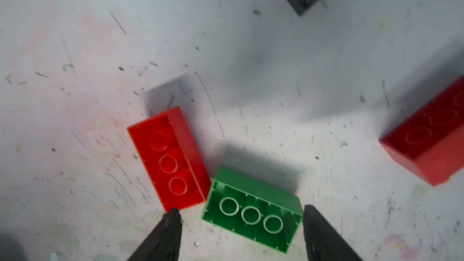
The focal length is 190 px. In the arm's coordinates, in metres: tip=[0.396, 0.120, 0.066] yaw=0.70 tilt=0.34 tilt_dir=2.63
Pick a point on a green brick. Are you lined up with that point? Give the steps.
Green brick: at (260, 212)
Going straight down, the gripper lands at: (247, 164)
Error right in the picture ~ 0.012 m
Error up in the picture ~ -0.019 m
Picture right, in the arm's axes = (cos(yaw), sin(yaw)) = (cos(0.70), sin(0.70)) = (0.765, 0.644)
Picture up, in the arm's axes = (-sin(yaw), cos(yaw)) = (-0.644, 0.765)
Move = error right * picture right + error up * picture up = 0.012 * (0.765, 0.644) + (-0.019) * (-0.644, 0.765) = (0.021, -0.007) m
Target = tip + move = (0.396, 0.120) + (0.021, -0.007) = (0.417, 0.113) m
Distance to move = sqrt(0.021**2 + (-0.007)**2) = 0.022 m
Lined up (within 0.02 m)? 0.022 >= 0.02, so no
